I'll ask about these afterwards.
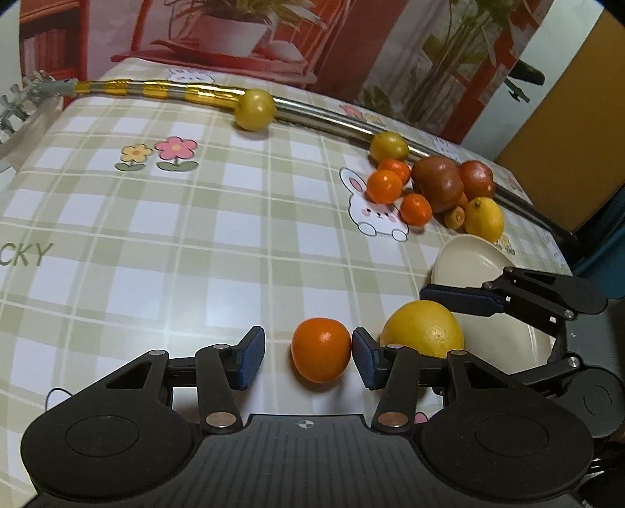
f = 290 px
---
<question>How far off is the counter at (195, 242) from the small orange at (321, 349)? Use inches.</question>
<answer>5 in</answer>
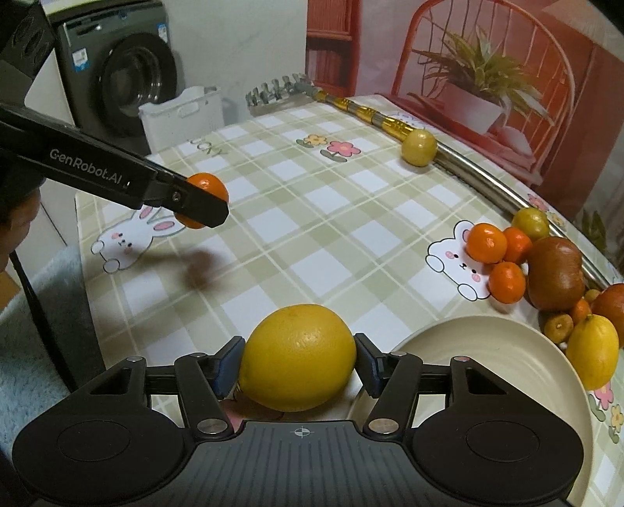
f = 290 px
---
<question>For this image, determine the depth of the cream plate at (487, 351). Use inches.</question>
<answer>7 in</answer>
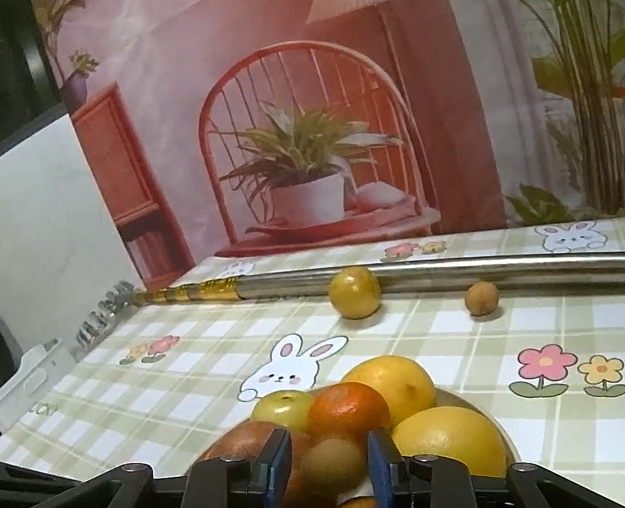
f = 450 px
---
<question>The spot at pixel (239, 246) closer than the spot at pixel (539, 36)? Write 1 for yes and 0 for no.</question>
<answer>0</answer>
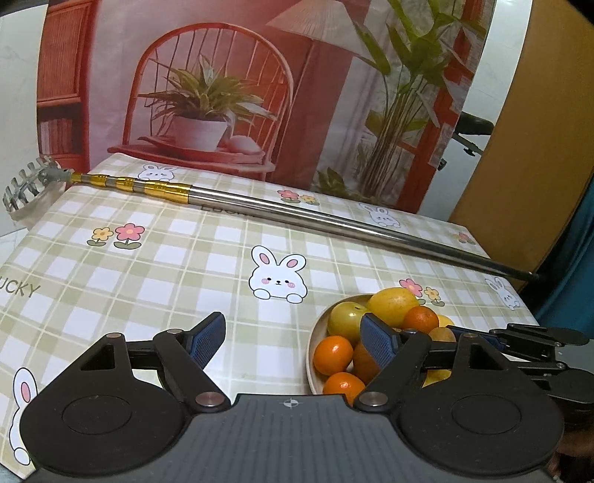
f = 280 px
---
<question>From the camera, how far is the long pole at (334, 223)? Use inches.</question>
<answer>18 in</answer>
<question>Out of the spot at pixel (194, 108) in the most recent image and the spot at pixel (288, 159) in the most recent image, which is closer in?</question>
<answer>the spot at pixel (194, 108) in the most recent image</answer>
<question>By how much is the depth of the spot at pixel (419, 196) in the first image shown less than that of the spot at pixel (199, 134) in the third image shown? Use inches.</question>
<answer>24 in</answer>
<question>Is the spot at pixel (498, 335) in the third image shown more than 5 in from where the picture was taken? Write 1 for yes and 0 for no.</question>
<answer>1</answer>
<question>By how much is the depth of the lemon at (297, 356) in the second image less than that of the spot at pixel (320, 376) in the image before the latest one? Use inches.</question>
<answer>10 in</answer>
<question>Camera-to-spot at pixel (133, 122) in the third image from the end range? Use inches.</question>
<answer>38 in</answer>
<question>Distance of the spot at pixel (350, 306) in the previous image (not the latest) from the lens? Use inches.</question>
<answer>16 in</answer>
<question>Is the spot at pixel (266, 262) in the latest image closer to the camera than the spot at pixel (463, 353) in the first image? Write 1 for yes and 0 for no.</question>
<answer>0</answer>
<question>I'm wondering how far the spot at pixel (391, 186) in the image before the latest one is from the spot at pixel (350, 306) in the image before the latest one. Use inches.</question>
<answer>17 in</answer>
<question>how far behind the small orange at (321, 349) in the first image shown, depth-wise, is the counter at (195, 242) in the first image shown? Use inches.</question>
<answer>3 in</answer>
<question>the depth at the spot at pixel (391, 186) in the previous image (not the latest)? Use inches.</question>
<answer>31 in</answer>
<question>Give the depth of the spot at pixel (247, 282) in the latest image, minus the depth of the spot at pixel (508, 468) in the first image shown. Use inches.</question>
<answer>11 in</answer>
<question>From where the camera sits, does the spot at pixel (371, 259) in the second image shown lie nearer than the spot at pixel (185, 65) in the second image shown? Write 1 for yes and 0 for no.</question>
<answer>1</answer>
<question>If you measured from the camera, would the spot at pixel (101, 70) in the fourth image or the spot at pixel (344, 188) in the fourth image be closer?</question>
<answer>the spot at pixel (101, 70) in the fourth image</answer>
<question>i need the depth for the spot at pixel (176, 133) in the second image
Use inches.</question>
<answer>40 in</answer>
